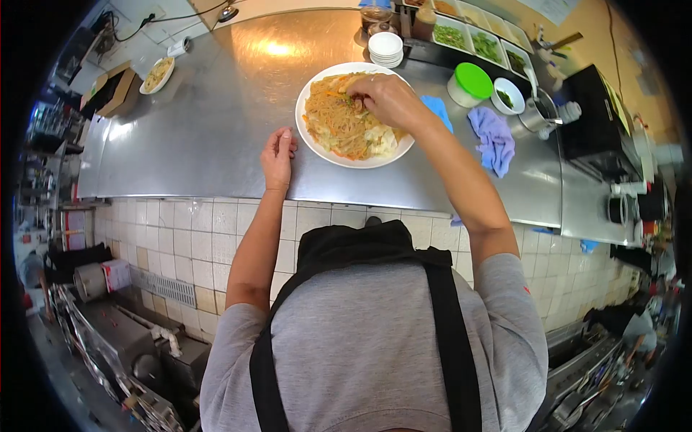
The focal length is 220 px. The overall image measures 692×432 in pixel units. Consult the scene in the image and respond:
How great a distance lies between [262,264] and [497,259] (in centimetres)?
35.1

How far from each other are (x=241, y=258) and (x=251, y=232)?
0.048 m

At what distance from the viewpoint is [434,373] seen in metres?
0.146

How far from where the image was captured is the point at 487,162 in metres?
0.443

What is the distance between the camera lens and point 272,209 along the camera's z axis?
0.375 metres

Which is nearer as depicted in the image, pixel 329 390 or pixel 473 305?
pixel 329 390

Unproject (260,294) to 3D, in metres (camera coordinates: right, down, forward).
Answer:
(-0.148, 0.106, 0.322)

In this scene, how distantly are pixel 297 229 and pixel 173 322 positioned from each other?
1462 mm

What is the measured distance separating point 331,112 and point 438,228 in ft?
3.591

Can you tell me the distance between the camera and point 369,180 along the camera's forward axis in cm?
47.3

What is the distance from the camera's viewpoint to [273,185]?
38.9 centimetres

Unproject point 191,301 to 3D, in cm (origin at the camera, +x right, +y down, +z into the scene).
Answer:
(-125.9, 57.6, 131.1)

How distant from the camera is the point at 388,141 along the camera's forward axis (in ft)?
1.318

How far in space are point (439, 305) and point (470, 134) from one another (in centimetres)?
44.9

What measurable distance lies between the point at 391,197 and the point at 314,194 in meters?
0.171

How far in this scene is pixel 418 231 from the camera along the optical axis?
1288 mm

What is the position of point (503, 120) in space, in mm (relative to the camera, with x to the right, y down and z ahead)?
(397, -283, 432)

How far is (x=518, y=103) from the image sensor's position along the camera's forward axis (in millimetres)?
412

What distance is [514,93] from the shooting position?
40.7 cm
